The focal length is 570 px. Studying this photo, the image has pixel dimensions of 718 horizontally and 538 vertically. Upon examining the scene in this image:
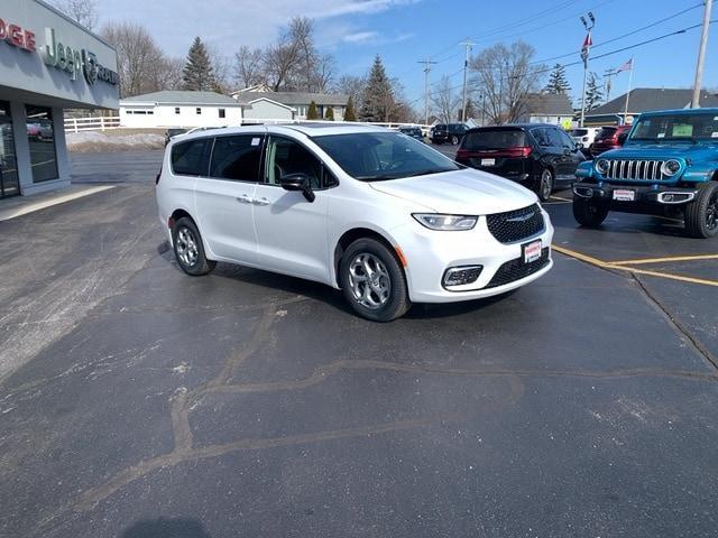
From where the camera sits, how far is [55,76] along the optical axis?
1330 centimetres

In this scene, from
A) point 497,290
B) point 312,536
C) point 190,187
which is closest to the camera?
point 312,536

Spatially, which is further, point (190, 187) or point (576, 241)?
point (576, 241)

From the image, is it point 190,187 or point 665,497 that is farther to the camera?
point 190,187

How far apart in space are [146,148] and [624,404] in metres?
47.0

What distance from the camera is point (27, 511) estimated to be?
9.38 feet

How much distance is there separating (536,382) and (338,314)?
2.13 metres

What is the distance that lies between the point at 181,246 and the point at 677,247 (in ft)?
22.6

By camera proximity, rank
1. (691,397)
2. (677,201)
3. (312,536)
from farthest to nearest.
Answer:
(677,201)
(691,397)
(312,536)

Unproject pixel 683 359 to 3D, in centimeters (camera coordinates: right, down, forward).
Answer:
(246, 68, 433)

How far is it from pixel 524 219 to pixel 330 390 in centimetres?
241

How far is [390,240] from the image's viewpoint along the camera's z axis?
484 centimetres

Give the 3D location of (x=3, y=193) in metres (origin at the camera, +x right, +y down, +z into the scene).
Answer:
(-9.20, -1.96, 14.81)

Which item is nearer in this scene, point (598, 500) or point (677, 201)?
point (598, 500)

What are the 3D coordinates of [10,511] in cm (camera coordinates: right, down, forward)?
(-175, 122, 287)

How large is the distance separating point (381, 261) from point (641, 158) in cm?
570

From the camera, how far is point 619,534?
255cm

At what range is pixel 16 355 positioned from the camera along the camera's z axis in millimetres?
4883

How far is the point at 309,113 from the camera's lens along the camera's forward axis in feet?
224

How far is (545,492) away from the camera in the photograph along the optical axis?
284 cm

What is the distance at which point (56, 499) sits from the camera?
9.68 ft

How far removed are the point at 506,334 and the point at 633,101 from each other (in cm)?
8445

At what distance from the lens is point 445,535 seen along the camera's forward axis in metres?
2.59
